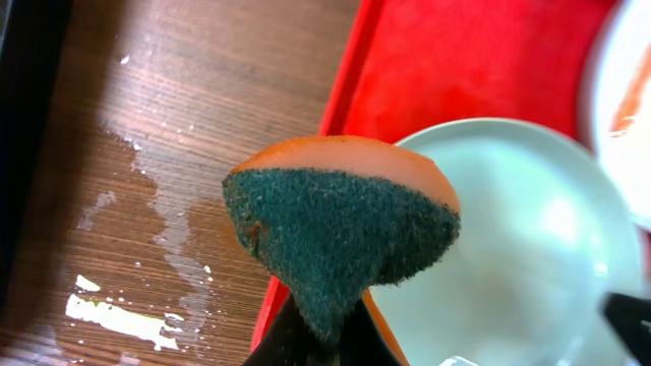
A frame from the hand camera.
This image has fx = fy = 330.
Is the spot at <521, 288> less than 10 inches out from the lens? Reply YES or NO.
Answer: YES
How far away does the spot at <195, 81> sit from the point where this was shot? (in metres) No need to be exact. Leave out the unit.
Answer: 0.18
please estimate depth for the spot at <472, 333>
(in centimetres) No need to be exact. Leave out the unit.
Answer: 21
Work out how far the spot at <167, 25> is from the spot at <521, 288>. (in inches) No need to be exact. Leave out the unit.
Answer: 10
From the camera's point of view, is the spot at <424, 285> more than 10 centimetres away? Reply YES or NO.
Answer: YES
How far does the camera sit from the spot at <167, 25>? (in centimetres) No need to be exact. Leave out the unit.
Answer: 17
